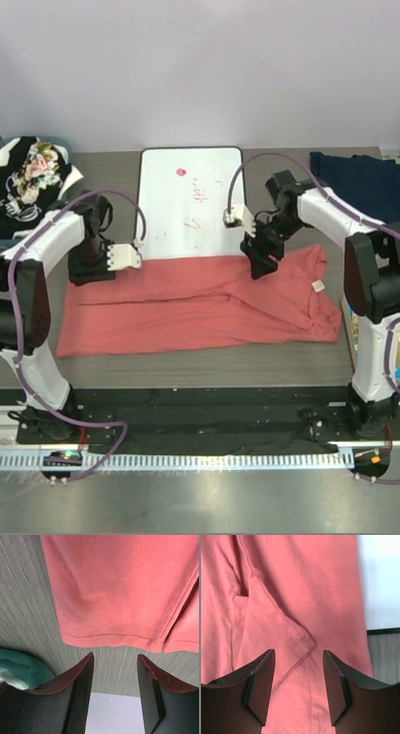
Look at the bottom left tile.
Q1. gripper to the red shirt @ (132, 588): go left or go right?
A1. That's right.

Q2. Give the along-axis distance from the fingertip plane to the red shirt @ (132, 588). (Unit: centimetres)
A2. The red shirt @ (132, 588) is 4.1 centimetres ahead.

